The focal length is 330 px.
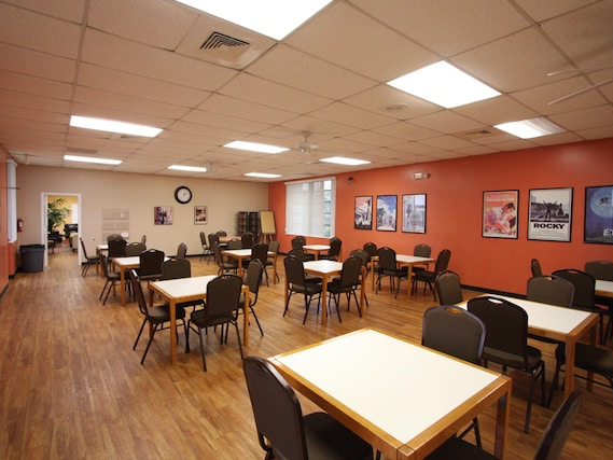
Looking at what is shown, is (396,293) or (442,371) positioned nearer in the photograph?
(442,371)

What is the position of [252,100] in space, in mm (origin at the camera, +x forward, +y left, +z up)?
(3577, 601, 1431)

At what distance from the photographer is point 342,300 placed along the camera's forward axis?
20.2 feet

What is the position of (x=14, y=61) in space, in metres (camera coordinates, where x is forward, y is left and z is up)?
(2.60, 2.42, 1.39)

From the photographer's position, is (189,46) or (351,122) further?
(351,122)

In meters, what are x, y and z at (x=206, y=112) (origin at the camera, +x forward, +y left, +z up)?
(4.00, 1.25, 1.46)

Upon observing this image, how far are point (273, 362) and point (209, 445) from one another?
0.98 m

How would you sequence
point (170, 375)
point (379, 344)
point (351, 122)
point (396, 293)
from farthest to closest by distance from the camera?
point (396, 293) → point (351, 122) → point (170, 375) → point (379, 344)

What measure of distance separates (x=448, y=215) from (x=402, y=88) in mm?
4776

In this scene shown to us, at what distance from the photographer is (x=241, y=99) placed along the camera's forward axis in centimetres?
354

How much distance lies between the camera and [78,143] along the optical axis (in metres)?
5.76

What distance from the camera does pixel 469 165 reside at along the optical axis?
699 cm

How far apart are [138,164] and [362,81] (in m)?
7.10

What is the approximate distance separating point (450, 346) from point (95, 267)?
9.74m

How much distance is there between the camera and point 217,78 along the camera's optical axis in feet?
9.75

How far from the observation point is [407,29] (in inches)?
87.4

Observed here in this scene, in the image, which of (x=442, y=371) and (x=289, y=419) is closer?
(x=289, y=419)

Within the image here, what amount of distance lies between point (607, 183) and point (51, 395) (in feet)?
25.3

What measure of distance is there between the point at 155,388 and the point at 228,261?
525cm

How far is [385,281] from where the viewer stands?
7.77 meters

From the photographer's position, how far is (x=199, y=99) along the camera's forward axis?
3542 mm

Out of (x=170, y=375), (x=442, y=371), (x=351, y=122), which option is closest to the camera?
(x=442, y=371)

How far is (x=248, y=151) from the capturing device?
647 cm
